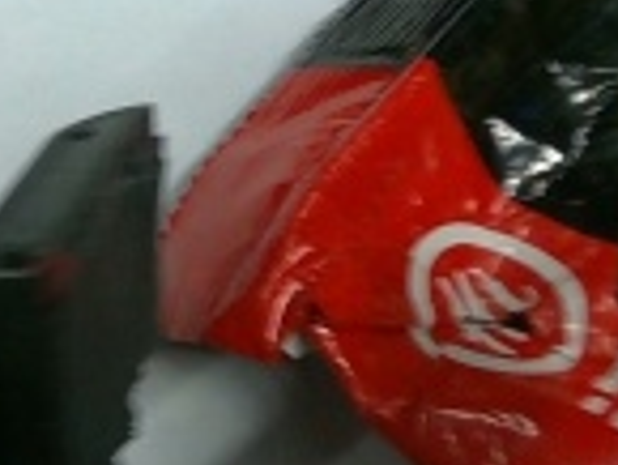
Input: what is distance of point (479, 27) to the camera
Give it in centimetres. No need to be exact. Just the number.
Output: 14
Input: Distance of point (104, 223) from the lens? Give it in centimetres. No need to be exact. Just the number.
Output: 8
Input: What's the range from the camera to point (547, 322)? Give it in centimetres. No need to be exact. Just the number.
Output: 12
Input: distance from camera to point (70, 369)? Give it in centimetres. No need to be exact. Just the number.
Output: 7
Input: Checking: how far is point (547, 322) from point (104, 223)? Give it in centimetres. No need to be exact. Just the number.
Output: 6
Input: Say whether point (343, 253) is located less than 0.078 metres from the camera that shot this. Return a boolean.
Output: false
